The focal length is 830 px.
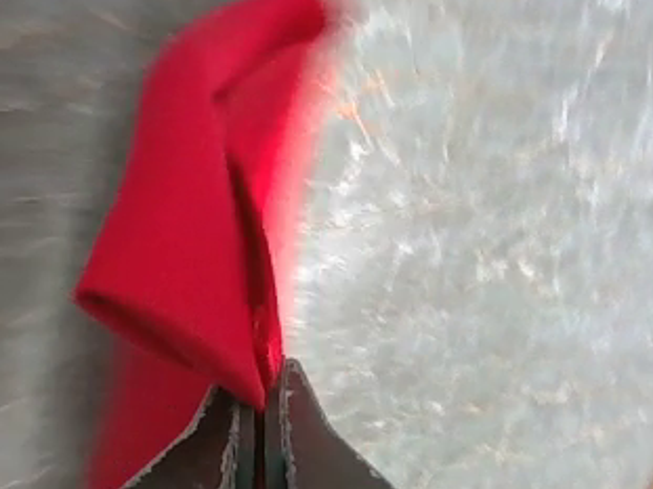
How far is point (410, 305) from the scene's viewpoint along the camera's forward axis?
1.371 ft

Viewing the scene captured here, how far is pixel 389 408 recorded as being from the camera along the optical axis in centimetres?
43.3

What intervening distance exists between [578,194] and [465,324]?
0.341 feet

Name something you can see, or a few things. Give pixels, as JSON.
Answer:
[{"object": "cloth", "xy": [211, 208]}]

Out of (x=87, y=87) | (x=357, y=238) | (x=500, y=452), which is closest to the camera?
(x=87, y=87)

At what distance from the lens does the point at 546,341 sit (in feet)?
1.67

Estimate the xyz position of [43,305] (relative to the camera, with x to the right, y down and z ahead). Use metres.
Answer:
(-0.102, 0.022, 0.290)

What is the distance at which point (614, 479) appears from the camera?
24.89 inches

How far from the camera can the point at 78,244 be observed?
0.29 meters

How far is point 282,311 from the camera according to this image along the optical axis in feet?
1.20

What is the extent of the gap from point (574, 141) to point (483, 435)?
180 mm

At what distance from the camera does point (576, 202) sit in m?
0.48

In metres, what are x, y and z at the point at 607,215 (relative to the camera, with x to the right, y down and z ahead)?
(0.169, -0.017, 0.509)

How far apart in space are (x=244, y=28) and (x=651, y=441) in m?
0.52

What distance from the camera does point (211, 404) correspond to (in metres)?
0.12

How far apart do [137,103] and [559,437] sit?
1.290ft

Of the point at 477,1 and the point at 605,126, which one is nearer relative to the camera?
the point at 477,1

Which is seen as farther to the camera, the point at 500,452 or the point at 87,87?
the point at 500,452
